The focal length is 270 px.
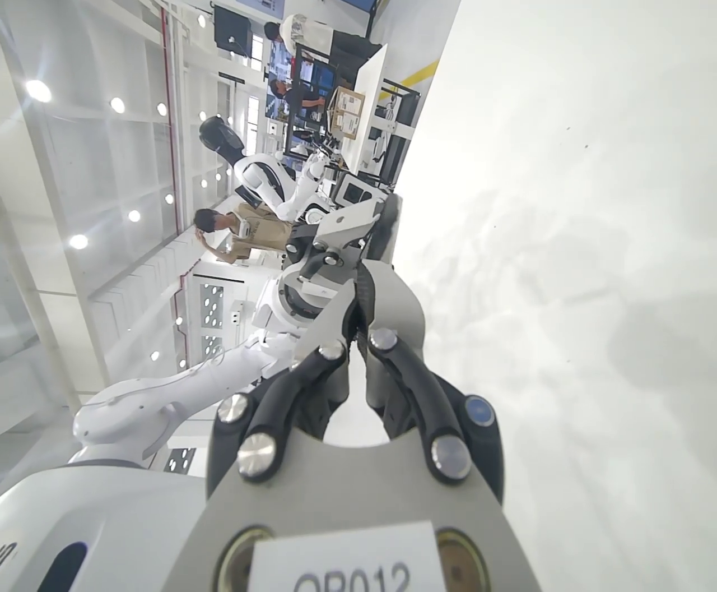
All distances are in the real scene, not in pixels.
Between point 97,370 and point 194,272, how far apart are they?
81.41 inches

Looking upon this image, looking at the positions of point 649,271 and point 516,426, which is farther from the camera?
point 516,426

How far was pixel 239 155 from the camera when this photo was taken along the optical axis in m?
1.572

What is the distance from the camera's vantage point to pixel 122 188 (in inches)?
154.80

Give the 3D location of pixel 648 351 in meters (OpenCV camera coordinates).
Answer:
(0.159, 0.039, 0.139)

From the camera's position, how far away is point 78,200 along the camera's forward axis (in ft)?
11.046

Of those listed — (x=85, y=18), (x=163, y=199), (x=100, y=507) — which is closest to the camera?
(x=100, y=507)

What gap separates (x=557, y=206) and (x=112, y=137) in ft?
18.139

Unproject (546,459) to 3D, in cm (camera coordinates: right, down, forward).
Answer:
(13.2, 12.6, 17.8)

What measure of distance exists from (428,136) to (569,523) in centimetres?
49.5

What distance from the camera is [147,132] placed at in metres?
4.138

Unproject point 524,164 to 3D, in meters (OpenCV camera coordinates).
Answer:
(0.155, -0.112, 0.240)

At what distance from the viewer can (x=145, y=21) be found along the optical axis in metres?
3.799

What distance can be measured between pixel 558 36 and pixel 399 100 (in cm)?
241.3

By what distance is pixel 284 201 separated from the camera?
164.3cm

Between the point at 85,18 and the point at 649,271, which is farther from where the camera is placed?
the point at 85,18

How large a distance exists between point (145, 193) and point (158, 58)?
7.102 feet

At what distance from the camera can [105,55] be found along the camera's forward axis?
3306 millimetres

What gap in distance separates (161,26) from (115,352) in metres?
5.373

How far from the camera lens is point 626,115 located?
0.167m

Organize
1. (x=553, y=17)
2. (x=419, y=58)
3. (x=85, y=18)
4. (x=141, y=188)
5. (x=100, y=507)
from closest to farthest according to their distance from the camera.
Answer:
1. (x=553, y=17)
2. (x=100, y=507)
3. (x=419, y=58)
4. (x=85, y=18)
5. (x=141, y=188)

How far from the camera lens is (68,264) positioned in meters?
3.192

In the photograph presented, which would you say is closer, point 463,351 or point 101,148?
point 463,351
